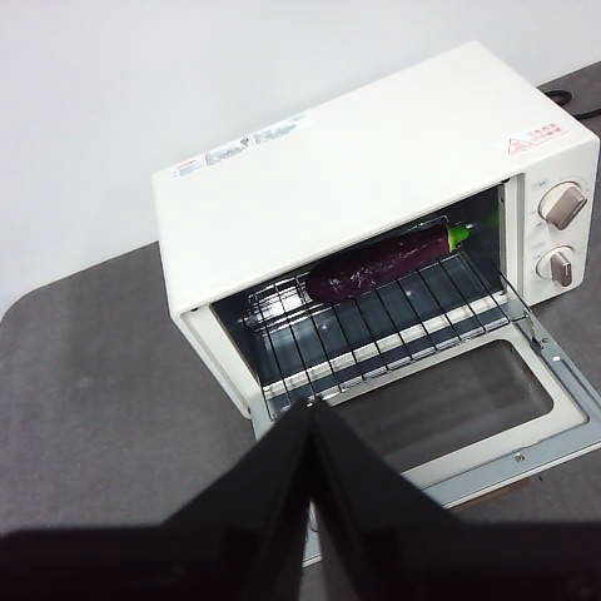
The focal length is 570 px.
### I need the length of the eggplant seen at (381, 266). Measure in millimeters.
170 millimeters

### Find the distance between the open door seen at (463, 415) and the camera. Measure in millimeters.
543 millimeters

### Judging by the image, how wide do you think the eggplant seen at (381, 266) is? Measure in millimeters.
39 millimeters

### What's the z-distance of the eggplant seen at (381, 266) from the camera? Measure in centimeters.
53.8 centimeters

